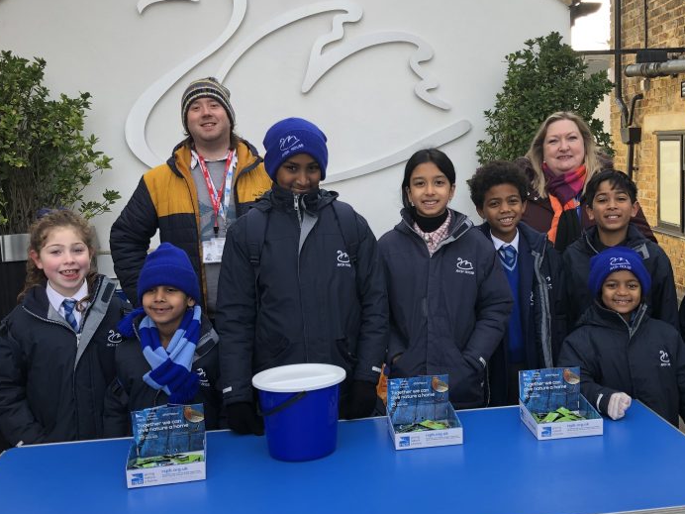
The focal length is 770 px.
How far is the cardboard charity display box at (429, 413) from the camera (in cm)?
249.0
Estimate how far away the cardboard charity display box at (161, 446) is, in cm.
224.6
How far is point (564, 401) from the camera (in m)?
2.590
